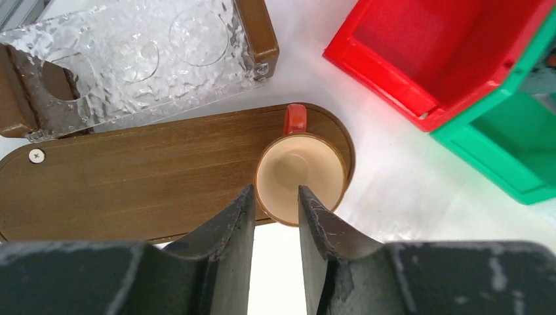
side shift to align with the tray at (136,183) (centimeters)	12 to the left
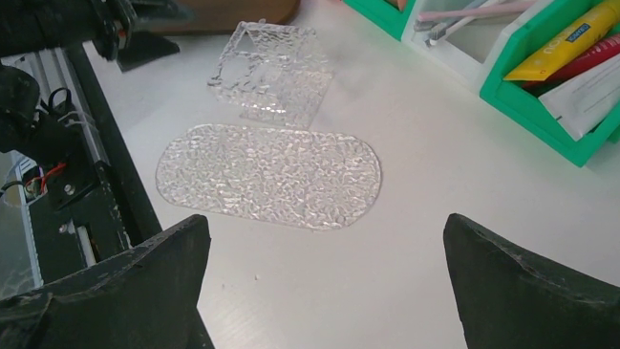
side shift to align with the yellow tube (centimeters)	25 to the right
